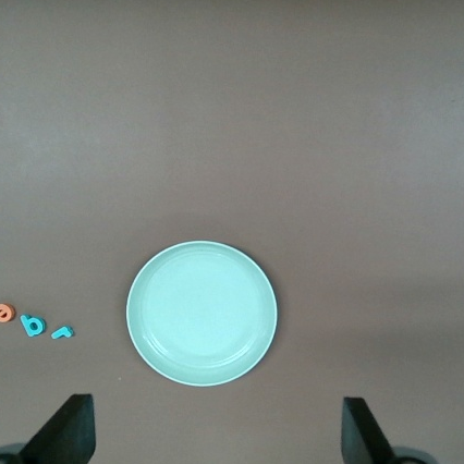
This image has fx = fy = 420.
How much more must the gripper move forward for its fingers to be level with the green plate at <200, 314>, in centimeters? 40.6
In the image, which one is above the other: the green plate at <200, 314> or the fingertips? the green plate at <200, 314>
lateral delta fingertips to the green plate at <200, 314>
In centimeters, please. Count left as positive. 5.2
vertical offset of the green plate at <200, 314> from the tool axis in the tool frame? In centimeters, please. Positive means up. -7.1
